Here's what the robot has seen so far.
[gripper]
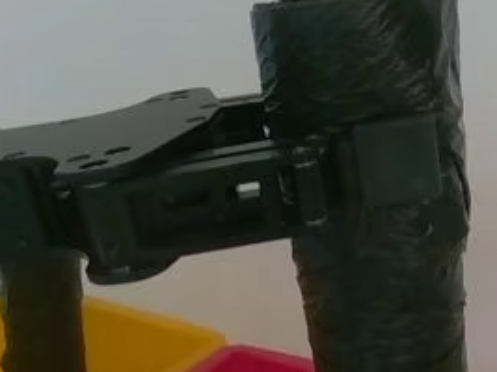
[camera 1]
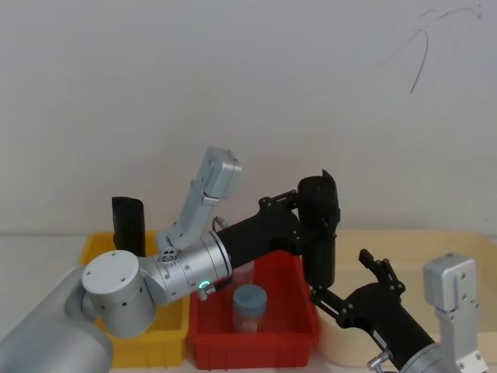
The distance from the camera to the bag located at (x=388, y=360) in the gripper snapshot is 6.8 inches.
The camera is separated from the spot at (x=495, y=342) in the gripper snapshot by 19.0 inches.
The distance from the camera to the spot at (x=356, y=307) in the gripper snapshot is 6.8 inches.
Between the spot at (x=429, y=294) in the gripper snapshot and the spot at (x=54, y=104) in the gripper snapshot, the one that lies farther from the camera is the spot at (x=54, y=104) in the gripper snapshot.
